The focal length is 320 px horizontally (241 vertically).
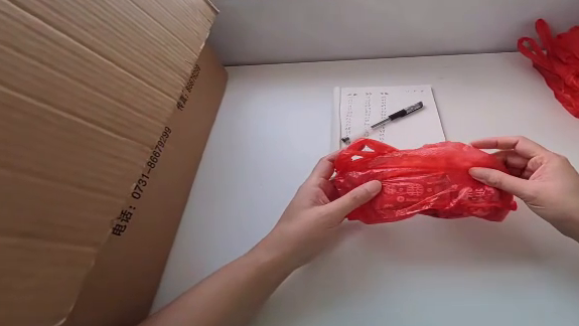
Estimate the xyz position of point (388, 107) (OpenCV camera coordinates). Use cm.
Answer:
(13.9, -10.5, 44.3)

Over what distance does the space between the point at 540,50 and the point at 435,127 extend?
27.8 centimetres

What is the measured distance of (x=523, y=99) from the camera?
402mm

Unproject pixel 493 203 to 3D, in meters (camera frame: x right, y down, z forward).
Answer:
(0.182, 0.054, 0.260)

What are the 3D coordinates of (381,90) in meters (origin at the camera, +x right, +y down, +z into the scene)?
(0.137, -0.150, 0.474)

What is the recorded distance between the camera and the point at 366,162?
0.315 meters

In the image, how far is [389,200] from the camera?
11.52 inches

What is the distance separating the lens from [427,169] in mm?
286

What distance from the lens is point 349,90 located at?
0.489 m

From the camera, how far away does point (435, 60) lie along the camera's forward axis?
477 millimetres

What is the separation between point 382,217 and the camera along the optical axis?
299 millimetres

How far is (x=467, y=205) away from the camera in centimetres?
26.5

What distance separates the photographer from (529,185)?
0.231 m

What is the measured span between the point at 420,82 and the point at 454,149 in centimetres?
24.8
